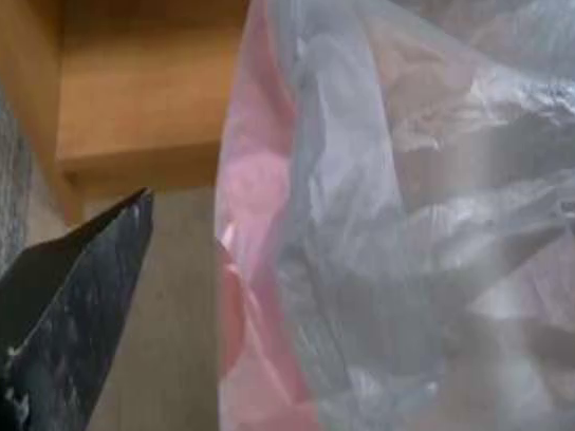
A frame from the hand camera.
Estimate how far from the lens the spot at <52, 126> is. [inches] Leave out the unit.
14.8

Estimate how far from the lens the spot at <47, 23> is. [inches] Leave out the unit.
14.9

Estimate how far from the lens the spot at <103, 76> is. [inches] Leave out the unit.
16.0

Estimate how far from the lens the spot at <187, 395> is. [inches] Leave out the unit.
15.3

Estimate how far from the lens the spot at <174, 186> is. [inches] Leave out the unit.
17.3

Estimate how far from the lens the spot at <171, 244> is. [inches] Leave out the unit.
16.8

